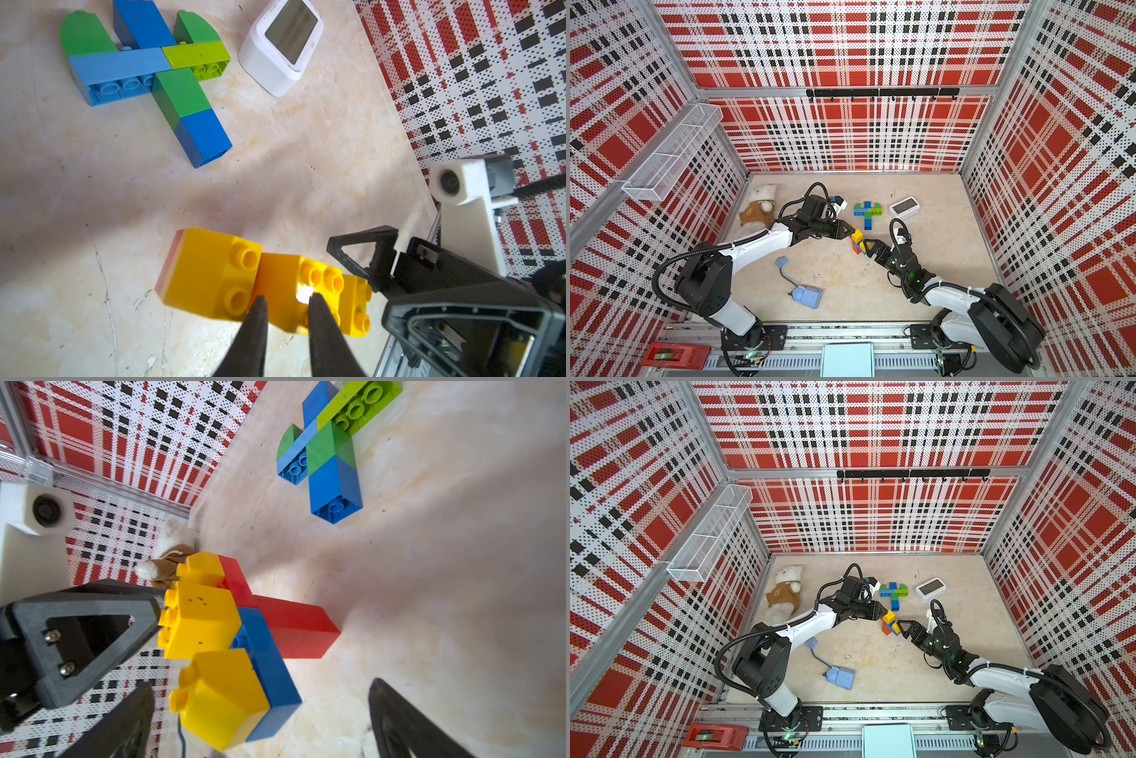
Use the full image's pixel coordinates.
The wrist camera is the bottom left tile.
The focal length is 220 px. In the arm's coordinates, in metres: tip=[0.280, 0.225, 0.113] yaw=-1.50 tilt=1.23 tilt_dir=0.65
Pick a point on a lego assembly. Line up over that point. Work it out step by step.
Lego assembly: at (256, 647)
Spot straight below the gripper: (258, 696)
Gap right in the picture ≈ -0.018 m
Gap up in the picture ≈ 0.021 m
Picture right, in the arm's axes = (cos(yaw), sin(yaw)) = (cos(-1.50), sin(-1.50)) = (0.071, -0.997)
Picture up, in the arm's axes = (-sin(yaw), cos(yaw)) = (0.997, 0.071)
Move = gap right · picture right + gap up · picture up = -0.018 · (0.071, -0.997) + 0.021 · (0.997, 0.071) = (0.020, 0.019) m
Target = tip + move = (0.280, 0.225) + (0.020, 0.019) = (0.300, 0.244) m
Length of the move = √(0.020² + 0.019²) = 0.028 m
Already lined up (within 0.02 m)? 0.028 ≥ 0.02, so no
